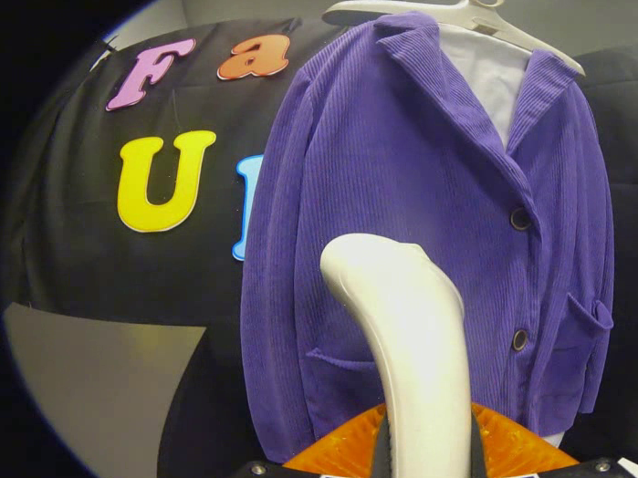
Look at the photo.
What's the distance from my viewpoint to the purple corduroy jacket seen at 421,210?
About 22.8 cm

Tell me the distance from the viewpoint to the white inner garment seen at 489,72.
About 23.9 cm

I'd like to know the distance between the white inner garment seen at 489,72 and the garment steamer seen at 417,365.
About 32.9 cm

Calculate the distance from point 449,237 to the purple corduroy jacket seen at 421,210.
About 3.5 cm

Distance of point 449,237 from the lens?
About 22.7 cm

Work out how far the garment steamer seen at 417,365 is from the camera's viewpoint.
About 10.2 cm

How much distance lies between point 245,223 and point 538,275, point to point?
About 70.1 cm

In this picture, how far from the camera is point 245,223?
About 78.5 cm

